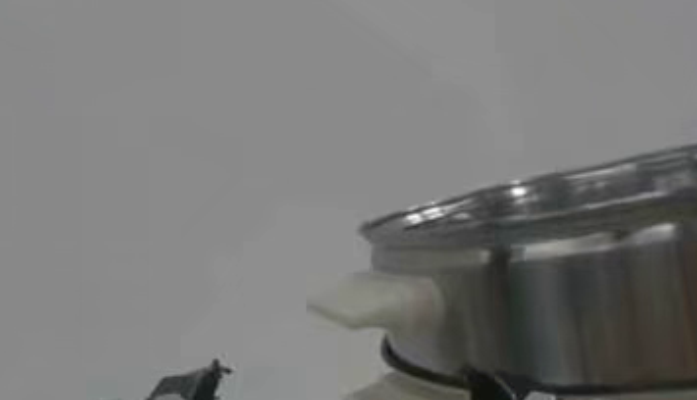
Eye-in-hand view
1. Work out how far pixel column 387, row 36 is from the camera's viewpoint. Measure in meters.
0.702 m
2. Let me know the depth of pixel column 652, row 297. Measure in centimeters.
23.1 cm
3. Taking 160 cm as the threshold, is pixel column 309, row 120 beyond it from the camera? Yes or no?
no
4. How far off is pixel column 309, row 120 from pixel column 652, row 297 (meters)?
0.485 m
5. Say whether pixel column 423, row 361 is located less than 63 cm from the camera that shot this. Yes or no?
yes
